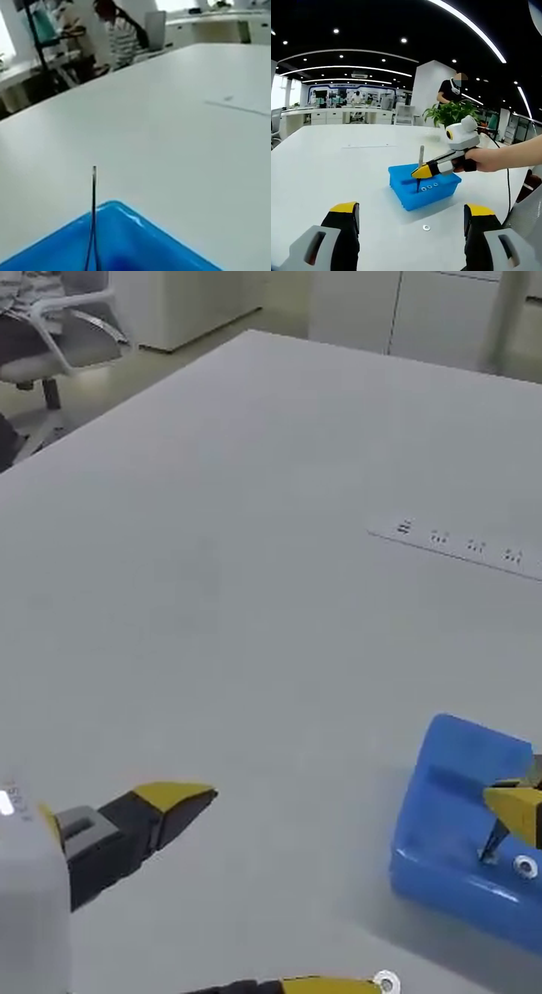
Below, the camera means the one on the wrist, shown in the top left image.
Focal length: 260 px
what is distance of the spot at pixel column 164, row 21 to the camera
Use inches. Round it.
approx. 80 inches
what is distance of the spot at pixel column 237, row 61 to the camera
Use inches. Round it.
approx. 26 inches
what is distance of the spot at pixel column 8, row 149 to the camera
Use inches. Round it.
approx. 17 inches
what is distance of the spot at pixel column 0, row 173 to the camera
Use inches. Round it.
approx. 14 inches
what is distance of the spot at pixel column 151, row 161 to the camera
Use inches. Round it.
approx. 12 inches
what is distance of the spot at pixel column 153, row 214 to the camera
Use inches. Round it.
approx. 9 inches
